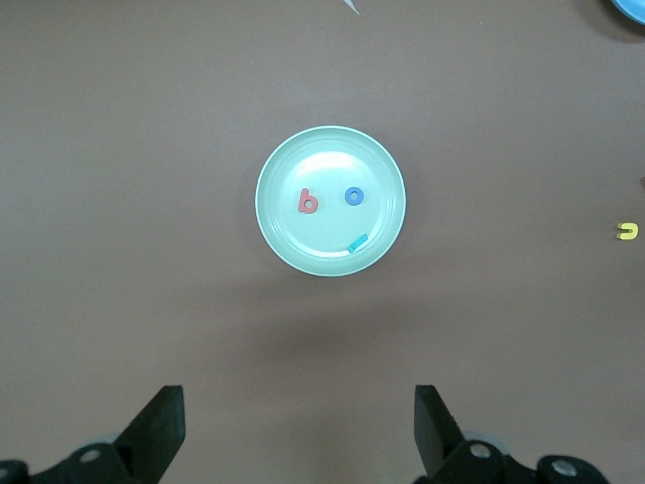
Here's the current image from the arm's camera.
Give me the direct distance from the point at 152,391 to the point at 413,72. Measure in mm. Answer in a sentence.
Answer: The 3D distance between the point at 152,391 and the point at 413,72 comes to 590 mm.
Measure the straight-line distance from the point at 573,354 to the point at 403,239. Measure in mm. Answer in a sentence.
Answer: The direct distance between the point at 573,354 and the point at 403,239 works out to 314 mm.
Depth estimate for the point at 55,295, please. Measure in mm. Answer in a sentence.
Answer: The point at 55,295 is at a depth of 558 mm.
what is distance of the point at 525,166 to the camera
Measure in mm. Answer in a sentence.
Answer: The scene depth at the point at 525,166 is 533 mm.
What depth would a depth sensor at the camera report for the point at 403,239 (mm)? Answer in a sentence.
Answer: The camera is separated from the point at 403,239 by 548 mm.
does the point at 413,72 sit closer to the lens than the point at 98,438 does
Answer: Yes.
